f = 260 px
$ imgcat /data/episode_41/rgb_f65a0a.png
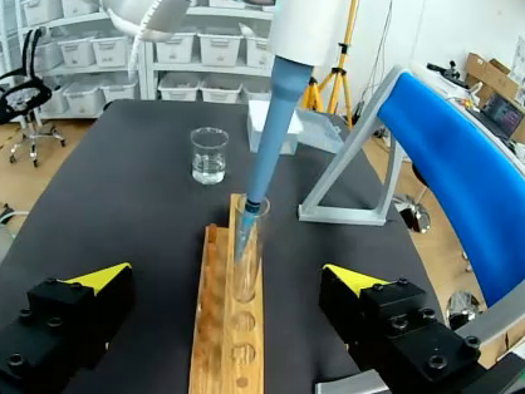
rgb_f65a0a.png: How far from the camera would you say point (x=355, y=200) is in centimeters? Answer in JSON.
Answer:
{"answer_cm": 50}
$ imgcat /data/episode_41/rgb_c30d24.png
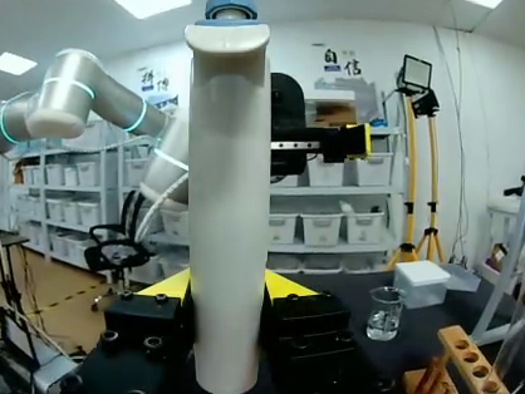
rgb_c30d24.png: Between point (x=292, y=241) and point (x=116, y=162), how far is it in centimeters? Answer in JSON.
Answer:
{"answer_cm": 181}
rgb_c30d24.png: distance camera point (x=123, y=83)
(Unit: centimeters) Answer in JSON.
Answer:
{"answer_cm": 265}
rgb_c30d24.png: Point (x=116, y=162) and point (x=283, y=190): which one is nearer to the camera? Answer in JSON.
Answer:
{"answer": "point (x=283, y=190)"}
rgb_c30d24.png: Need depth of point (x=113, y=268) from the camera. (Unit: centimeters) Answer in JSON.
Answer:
{"answer_cm": 152}
